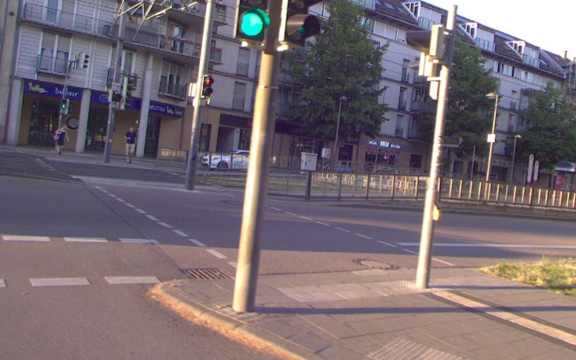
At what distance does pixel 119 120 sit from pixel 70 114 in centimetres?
690

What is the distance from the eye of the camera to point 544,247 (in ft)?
42.8

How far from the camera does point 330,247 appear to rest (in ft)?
29.8

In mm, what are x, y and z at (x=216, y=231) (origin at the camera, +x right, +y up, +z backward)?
(-1257, -880, -9404)

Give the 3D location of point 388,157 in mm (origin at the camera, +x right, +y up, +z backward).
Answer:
(10246, 2175, -52192)

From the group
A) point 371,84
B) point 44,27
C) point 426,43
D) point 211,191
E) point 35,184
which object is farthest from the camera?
point 371,84

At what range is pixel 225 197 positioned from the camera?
50.3ft

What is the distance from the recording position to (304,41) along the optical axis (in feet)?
14.7

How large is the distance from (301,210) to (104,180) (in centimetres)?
613

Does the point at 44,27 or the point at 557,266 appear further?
the point at 44,27

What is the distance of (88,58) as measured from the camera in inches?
1288

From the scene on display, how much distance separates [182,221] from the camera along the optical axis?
1007 cm

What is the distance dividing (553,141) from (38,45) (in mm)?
51310

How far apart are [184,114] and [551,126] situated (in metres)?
41.0

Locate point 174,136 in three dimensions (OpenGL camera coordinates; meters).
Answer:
(-8.62, 3.22, -40.22)

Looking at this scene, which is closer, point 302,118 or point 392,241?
point 392,241

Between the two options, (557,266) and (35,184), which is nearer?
(557,266)

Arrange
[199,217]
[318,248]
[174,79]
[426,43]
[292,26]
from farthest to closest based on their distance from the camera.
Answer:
1. [174,79]
2. [199,217]
3. [318,248]
4. [426,43]
5. [292,26]

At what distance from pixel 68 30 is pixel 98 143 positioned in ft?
39.9

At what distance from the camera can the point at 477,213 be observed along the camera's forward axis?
20.1m

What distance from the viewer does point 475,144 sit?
4836cm

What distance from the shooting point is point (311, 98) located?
127 feet

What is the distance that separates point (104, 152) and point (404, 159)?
29397 millimetres
